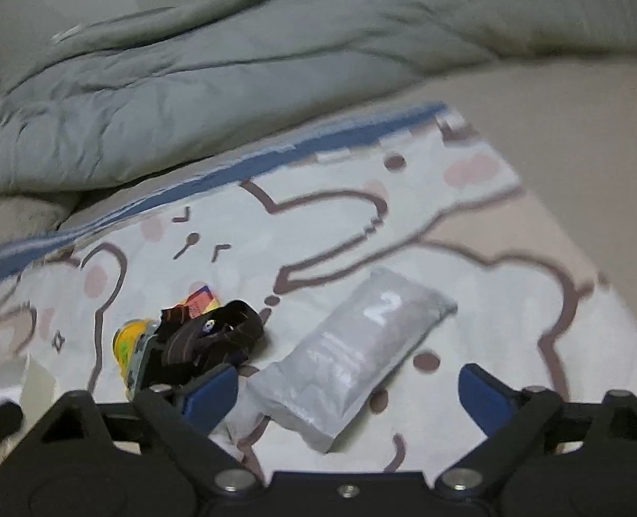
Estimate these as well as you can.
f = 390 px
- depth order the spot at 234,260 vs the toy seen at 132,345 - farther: the spot at 234,260
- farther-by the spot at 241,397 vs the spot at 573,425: 22 centimeters
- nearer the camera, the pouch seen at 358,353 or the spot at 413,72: the pouch seen at 358,353
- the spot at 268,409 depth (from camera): 25 centimeters
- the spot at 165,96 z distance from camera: 59 centimeters
